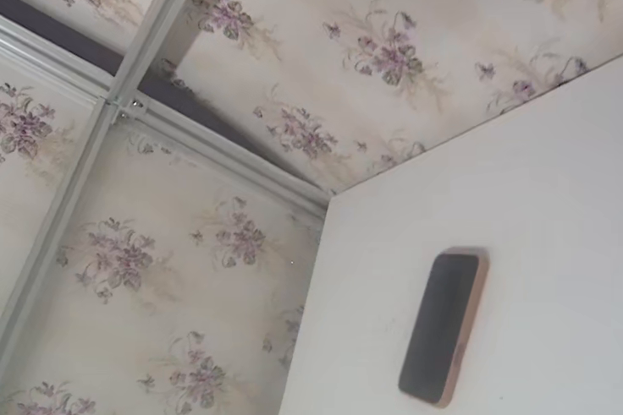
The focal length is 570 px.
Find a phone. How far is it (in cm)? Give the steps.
Location: (454, 289)
Opposite edges: (422, 400), (464, 249)
Size in pixels = √((464 - 422)² + (400 - 249)²) = 157 px
Real size ≈ 15.2 cm
Distance = focal length · real size / size in pixels = 570 · 15.2 / 157 = 55.2 cm
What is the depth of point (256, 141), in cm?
97.1
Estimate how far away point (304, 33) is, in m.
0.726
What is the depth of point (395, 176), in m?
0.805
